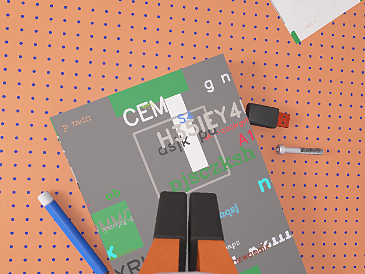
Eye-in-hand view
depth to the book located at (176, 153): 21.1 centimetres
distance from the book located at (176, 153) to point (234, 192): 5.7 centimetres
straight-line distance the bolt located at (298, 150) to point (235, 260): 10.7 centimetres
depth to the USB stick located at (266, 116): 23.0 centimetres
